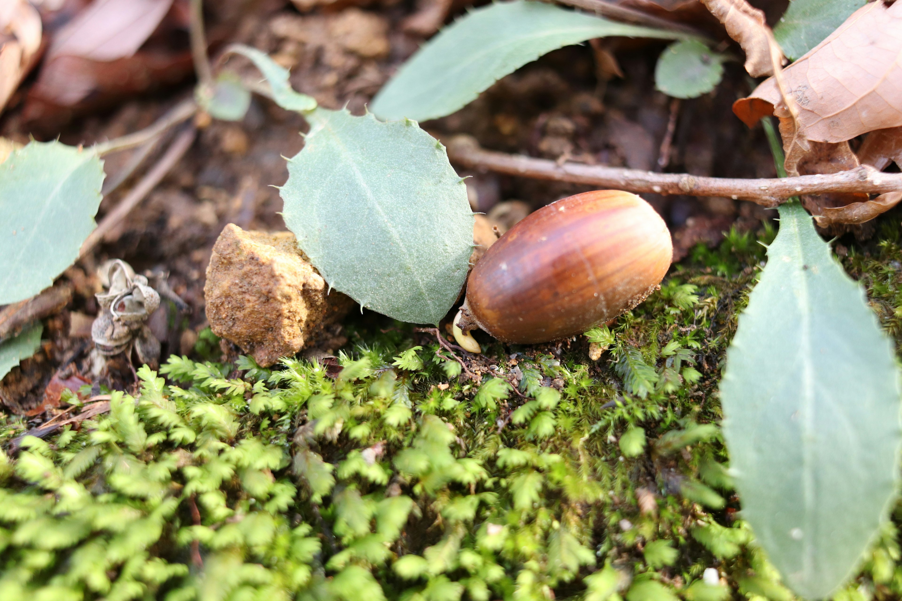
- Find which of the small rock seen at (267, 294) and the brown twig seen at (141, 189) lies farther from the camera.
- the brown twig
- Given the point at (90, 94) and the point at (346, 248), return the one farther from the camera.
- the point at (90, 94)
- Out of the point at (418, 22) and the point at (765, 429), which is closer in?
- the point at (765, 429)
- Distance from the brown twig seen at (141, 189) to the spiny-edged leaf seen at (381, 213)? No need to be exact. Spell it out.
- four centimetres
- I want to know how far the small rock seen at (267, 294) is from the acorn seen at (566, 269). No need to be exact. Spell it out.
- three centimetres
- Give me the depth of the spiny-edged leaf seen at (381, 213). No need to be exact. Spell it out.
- six centimetres
